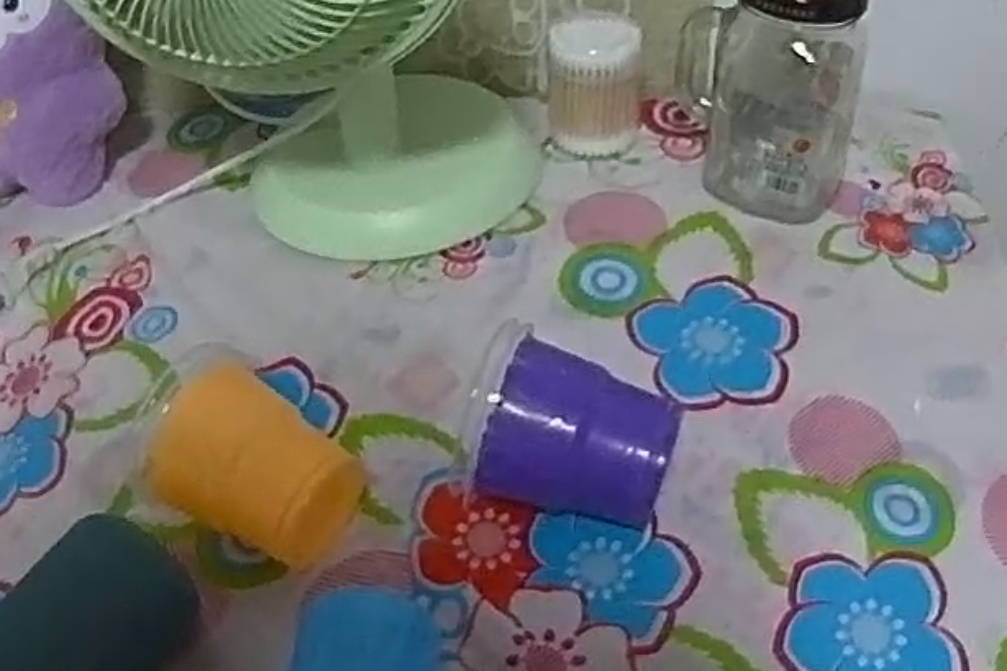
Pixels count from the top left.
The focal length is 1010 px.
For grasp planning: is the width of the purple cup at <574, 435> less than 5 cm?
Options: No | Yes
No
Relative to the purple cup at <574, 435>, which way is the orange cup at <255, 460> in the photo: right or left?
Options: left | right
left
